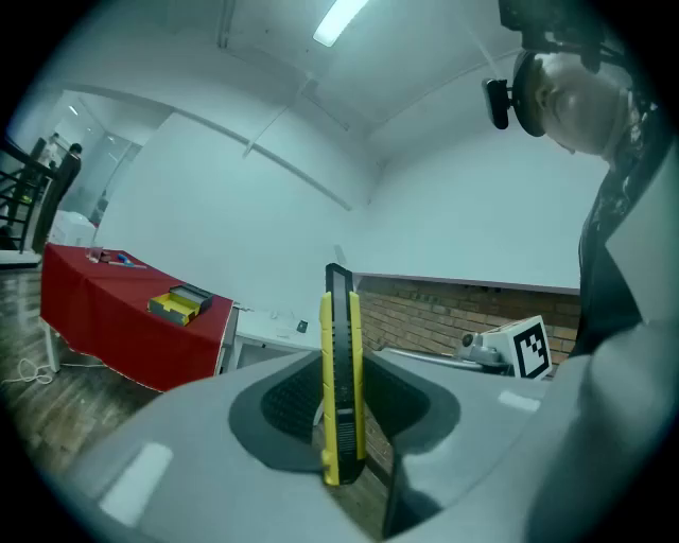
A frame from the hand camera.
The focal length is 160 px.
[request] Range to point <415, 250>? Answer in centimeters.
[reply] ~114.8cm
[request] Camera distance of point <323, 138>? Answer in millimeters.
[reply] ~1566mm
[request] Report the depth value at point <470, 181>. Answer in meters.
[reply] ~0.912m
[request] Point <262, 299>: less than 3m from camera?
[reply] Yes
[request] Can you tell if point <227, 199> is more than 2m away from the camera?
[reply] No
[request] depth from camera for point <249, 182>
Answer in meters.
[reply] ~1.282m
